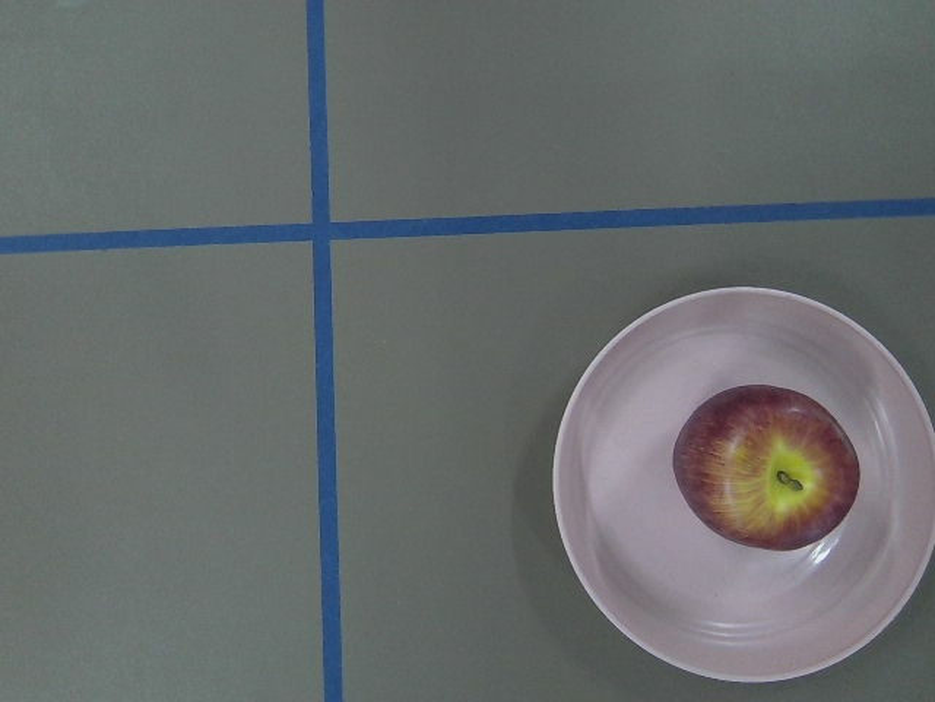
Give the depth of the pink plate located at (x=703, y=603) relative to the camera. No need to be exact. ~37 centimetres
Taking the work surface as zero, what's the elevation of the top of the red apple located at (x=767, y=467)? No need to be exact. ~7 centimetres
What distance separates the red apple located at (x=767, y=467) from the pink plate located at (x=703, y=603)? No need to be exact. ~10 centimetres
